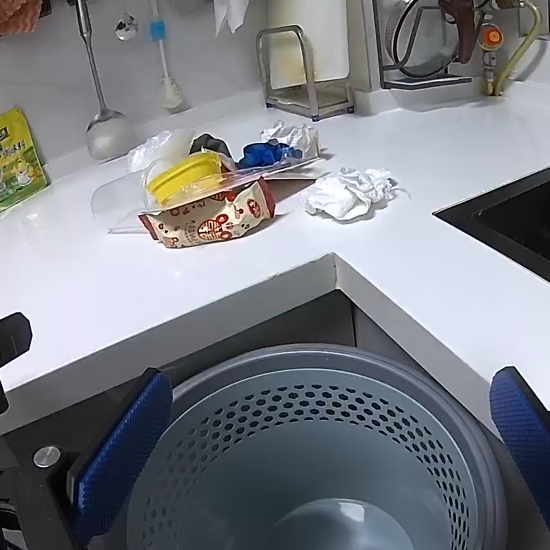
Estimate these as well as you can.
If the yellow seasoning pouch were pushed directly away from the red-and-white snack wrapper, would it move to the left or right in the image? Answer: left
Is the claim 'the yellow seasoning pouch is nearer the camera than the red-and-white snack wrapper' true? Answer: no
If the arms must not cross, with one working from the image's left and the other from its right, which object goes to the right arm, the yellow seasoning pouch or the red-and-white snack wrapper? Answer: the red-and-white snack wrapper
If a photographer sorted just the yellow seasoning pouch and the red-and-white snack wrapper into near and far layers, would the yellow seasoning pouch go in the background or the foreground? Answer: the background
